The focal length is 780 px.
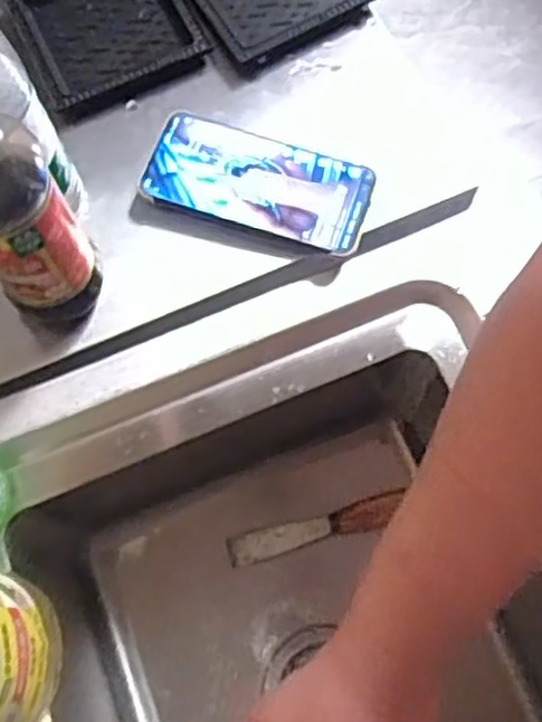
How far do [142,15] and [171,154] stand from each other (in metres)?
0.150

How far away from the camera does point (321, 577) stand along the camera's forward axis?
747mm

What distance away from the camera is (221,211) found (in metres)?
0.575

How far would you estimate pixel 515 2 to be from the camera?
1.834 metres

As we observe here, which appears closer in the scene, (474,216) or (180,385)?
(180,385)

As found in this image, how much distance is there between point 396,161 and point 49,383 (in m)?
1.290

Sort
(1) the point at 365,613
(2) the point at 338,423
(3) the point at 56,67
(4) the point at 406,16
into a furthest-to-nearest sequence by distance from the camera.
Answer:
1. (4) the point at 406,16
2. (2) the point at 338,423
3. (3) the point at 56,67
4. (1) the point at 365,613

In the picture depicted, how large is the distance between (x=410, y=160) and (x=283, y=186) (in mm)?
1187

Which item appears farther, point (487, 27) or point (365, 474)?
point (487, 27)

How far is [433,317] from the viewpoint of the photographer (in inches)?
22.64

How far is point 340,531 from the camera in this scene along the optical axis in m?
0.738

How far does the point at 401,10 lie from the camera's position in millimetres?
1859

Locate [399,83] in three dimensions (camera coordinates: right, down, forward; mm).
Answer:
(301, -651, 1763)

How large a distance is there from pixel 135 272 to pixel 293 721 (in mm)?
324

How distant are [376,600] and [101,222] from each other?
361 millimetres

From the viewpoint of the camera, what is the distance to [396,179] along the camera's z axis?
166.7 centimetres

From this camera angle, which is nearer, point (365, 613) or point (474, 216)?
point (365, 613)

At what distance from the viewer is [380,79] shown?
1.775 meters

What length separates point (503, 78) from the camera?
1.749m

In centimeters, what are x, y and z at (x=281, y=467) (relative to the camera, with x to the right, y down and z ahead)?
(1.1, 10.1, 76.1)

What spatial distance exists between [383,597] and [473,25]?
5.838 ft

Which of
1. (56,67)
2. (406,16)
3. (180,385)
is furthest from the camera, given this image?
(406,16)

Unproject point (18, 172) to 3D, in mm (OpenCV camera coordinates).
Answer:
(-131, -99, 406)
